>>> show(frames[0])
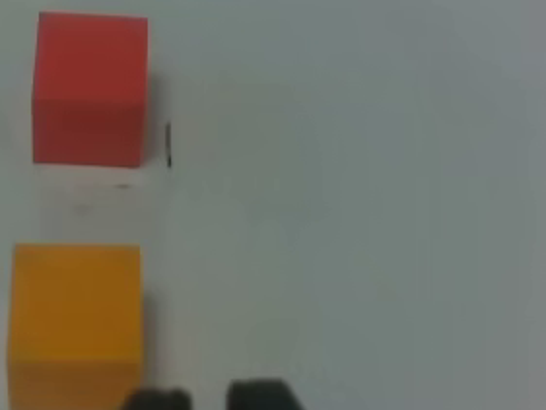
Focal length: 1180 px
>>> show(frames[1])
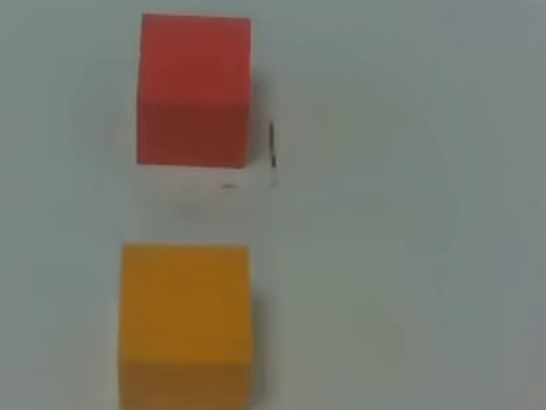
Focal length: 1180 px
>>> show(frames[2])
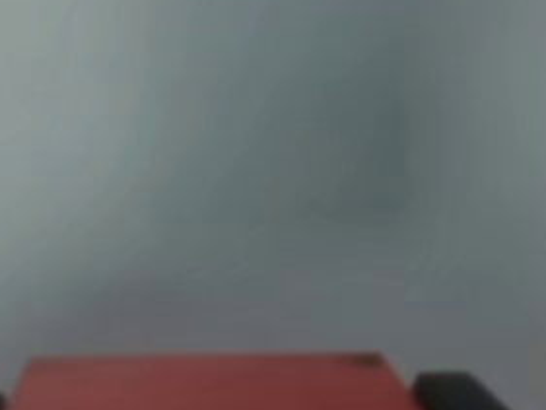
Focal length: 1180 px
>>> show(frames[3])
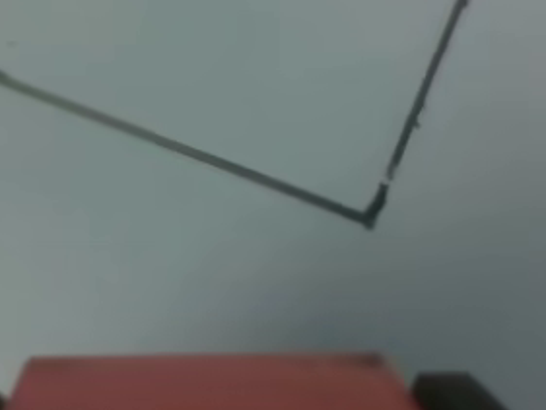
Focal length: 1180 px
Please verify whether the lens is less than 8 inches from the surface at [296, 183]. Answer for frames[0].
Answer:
No.
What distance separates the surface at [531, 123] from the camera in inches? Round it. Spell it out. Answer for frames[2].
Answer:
Seven inches.
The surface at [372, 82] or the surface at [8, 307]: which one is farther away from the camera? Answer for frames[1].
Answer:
The surface at [372, 82].
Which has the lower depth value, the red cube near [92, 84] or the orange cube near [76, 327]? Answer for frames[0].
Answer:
The orange cube.
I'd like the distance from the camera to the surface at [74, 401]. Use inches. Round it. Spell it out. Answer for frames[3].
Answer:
Five inches.
